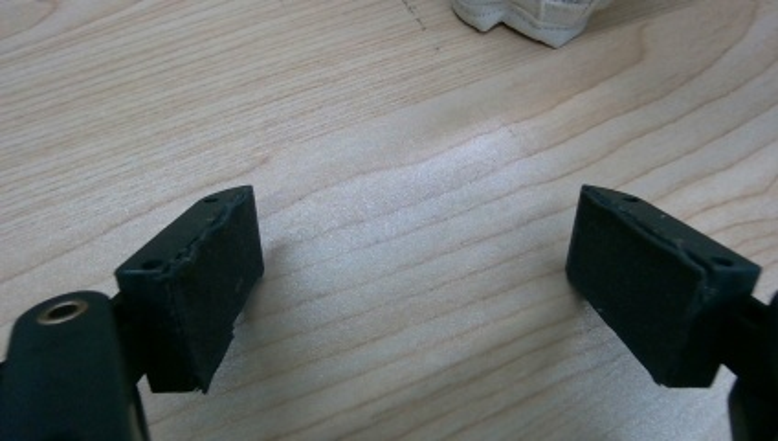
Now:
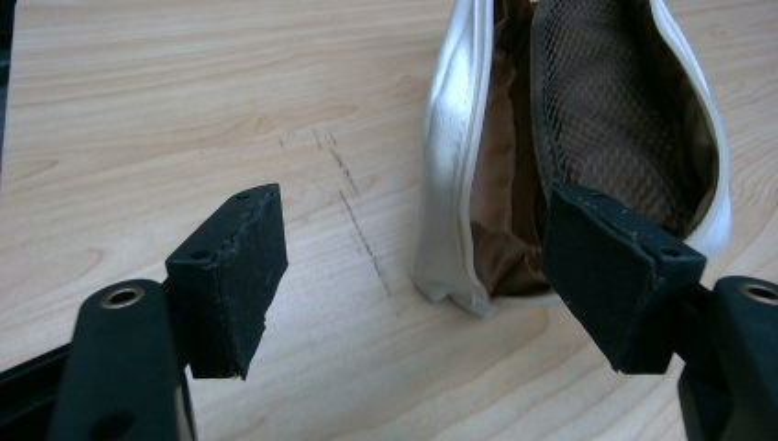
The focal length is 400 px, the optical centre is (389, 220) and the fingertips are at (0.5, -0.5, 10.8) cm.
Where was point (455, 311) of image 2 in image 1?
[516, 41]
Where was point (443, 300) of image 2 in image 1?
[495, 28]
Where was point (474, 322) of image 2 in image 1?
[542, 53]
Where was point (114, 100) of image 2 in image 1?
out of view
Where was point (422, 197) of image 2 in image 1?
out of view
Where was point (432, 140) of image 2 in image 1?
out of view
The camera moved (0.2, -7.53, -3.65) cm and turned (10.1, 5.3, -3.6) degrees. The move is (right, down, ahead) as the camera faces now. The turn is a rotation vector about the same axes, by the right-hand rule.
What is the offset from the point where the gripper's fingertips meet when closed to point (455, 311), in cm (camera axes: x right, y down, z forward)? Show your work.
Same point in image 1: (516, 41)
Lens distortion: small
With the camera's turn undone = (516, 41) rotated by (-10.1, -5.3, 3.6) degrees = (478, 130)
Disparity in y = 130 − 311 = -181 px
Pixels from centre = 130 − 220 = -90 px
Depth = (focal length × move down − pixels from centre × move ahead) ÷ disparity = (400 × (-7.53) − (-90) × (-3.65)) ÷ (-181) = (-3012 − 328.5) ÷ (-181) = -3340.5 ÷ (-181) = 18.5 cm
Right of the camera = (x − centre x) × depth ÷ focal length = (455 − 389) × 18.5 ÷ 400 = 3.1 cm
Down from the camera = (y − centre y) × depth ÷ focal length = (311 − 220) × 18.5 ÷ 400 = 4.2 cm
Offset = (right, down, depth) − fingertips = (3.1, 4.2, 18.5) − (0.5, -0.5, 10.8) = (2.6, 4.7, 7.7) cm
If I closed now, would that point be between the fingertips? no
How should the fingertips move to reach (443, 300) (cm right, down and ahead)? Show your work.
Same point in image 1: (495, 28)
Lens distortion: small
With the camera's turn undone = (495, 28) rotated by (-10.1, -5.3, 3.6) degrees = (460, 117)
Disparity in y = 117 − 300 = -183 px
Pixels from centre = 117 − 220 = -103 px
Depth = (focal length × move down − pixels from centre × move ahead) ÷ disparity = (400 × (-7.53) − (-103) × (-3.65)) ÷ (-183) = (-3012 − 375.95) ÷ (-183) = -3387.95 ÷ (-183) = 18.5 cm
Right of the camera = (x − centre x) × depth ÷ focal length = (443 − 389) × 18.5 ÷ 400 = 2.5 cm
Down from the camera = (y − centre y) × depth ÷ focal length = (300 − 220) × 18.5 ÷ 400 = 3.7 cm
Offset = (right, down, depth) − fingertips = (2.5, 3.7, 18.5) − (0.5, -0.5, 10.8) = (2.0, 4.2, 7.7) cm
If I closed now, would that point be between the fingertips? no
